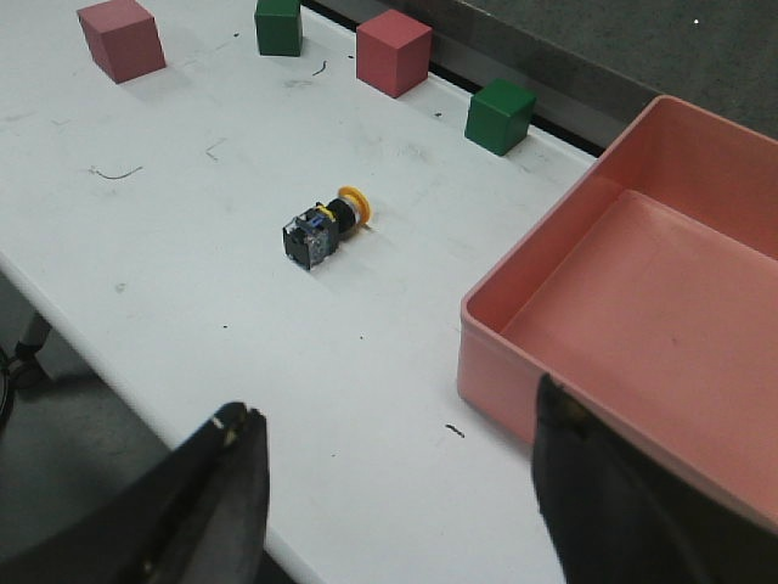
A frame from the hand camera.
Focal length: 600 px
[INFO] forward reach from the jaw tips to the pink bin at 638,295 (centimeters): 37
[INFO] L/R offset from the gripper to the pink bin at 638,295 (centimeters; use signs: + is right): 21
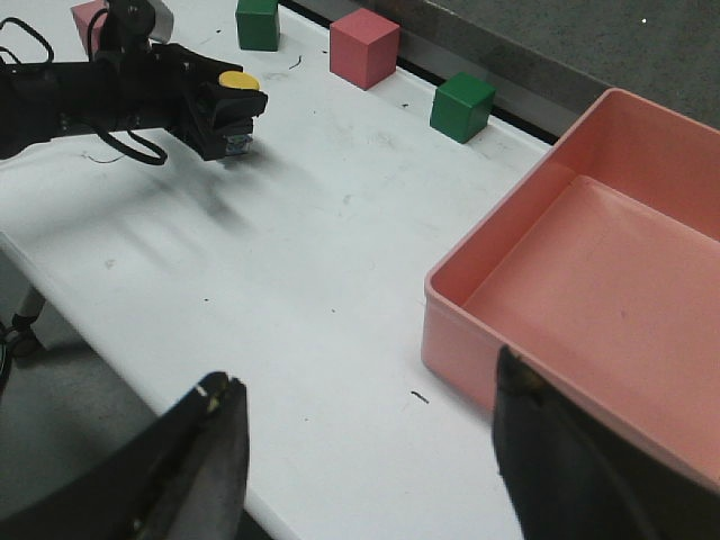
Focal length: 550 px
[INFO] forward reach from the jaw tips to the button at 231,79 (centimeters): 43
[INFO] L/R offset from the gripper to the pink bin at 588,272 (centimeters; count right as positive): 20
